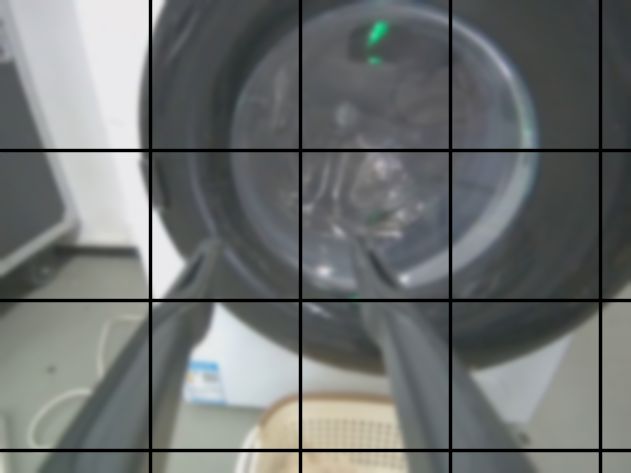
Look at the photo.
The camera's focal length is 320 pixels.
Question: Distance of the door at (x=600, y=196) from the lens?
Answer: 31.5 centimetres

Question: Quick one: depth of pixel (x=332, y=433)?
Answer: 49.4 centimetres

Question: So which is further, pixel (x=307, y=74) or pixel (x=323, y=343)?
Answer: pixel (x=323, y=343)

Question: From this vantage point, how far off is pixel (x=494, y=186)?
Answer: 37.8 centimetres

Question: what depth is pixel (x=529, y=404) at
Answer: 54.0 centimetres

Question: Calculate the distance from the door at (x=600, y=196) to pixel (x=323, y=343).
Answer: 34.2 centimetres

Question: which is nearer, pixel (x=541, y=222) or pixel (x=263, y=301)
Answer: pixel (x=541, y=222)

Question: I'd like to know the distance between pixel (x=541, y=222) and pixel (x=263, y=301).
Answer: 32.8 centimetres

